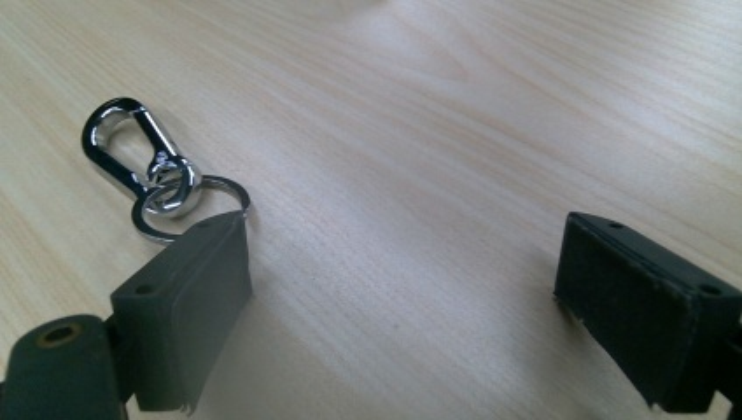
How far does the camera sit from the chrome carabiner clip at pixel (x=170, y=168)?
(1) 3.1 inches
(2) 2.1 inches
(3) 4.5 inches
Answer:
3
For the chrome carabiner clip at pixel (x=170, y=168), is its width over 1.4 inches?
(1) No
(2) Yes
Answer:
1
